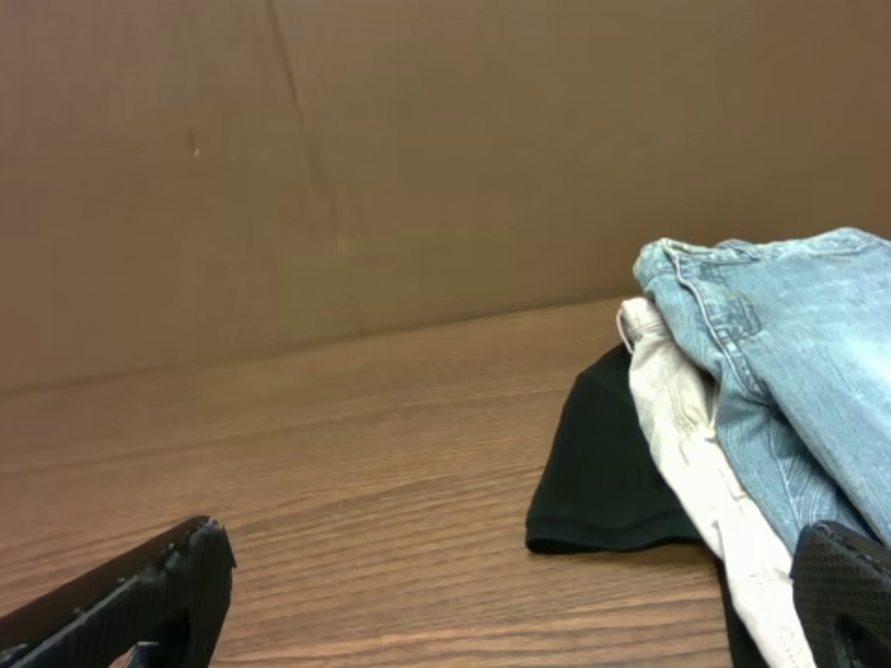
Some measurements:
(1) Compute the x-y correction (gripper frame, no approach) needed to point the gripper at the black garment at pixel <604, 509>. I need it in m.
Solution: right 0.053, down 0.168
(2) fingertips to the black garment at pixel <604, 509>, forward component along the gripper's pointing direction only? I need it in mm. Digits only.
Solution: 204
